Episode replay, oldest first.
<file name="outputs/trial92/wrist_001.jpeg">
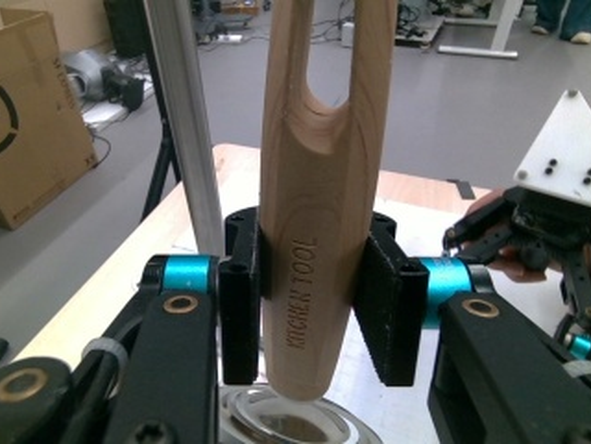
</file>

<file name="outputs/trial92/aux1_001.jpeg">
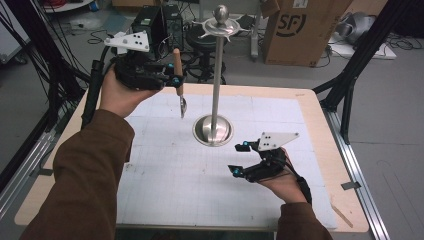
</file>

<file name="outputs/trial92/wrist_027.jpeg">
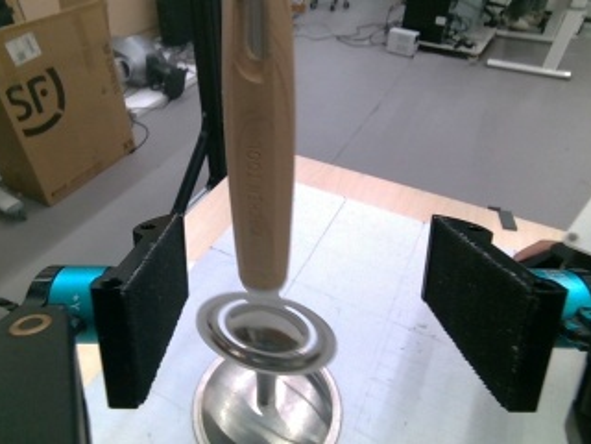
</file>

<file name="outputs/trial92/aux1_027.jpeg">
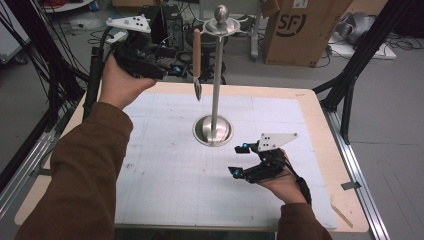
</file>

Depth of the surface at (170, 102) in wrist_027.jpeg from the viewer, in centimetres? 224.3 cm
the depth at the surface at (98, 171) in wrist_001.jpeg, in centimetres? 178.4 cm
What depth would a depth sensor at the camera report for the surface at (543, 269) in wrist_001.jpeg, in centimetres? 35.8 cm
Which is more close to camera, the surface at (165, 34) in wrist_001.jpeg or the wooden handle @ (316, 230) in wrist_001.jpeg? the wooden handle @ (316, 230) in wrist_001.jpeg
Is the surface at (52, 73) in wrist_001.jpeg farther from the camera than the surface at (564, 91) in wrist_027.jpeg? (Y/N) N
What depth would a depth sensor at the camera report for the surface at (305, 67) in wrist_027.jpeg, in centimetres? 262.5 cm
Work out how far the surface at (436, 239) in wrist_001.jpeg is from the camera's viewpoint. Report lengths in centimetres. 55.7 cm
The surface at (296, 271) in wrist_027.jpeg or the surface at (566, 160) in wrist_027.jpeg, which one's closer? the surface at (296, 271) in wrist_027.jpeg
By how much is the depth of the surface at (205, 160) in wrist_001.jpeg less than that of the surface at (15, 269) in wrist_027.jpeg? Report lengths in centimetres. 108.4 cm
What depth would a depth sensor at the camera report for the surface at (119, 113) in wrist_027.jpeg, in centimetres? 172.0 cm
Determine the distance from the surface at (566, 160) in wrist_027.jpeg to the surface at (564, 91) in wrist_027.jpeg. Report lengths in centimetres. 81.4 cm
